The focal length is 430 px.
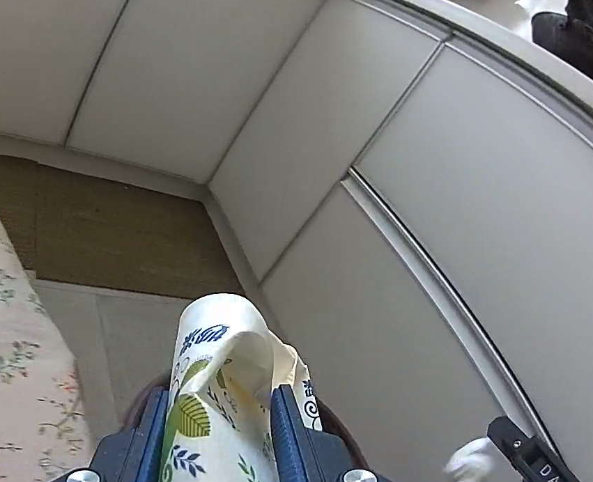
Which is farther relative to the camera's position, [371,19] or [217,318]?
[371,19]

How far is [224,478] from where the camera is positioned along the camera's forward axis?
0.080 meters

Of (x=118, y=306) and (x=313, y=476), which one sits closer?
(x=313, y=476)

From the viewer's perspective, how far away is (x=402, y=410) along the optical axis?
1.984 ft

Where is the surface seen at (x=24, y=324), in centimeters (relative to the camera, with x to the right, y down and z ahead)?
(-23.5, 6.9, 31.4)

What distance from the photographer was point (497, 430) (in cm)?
24.2

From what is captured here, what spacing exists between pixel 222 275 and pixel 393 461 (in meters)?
0.602

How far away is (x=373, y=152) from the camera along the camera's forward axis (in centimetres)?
75.6

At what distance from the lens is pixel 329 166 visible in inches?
32.68

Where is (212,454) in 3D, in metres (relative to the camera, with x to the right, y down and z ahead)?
(-0.017, 0.047, 0.084)

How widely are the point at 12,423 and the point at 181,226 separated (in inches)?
33.63

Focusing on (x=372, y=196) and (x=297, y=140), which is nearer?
(x=372, y=196)

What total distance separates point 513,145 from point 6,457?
2.248 feet

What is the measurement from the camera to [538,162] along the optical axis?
528 mm

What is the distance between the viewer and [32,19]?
26.03 inches

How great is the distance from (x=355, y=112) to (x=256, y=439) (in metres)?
0.778

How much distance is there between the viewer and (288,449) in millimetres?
86

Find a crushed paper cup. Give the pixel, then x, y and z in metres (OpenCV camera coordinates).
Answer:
[224, 455], at (-0.015, 0.047, 0.085)
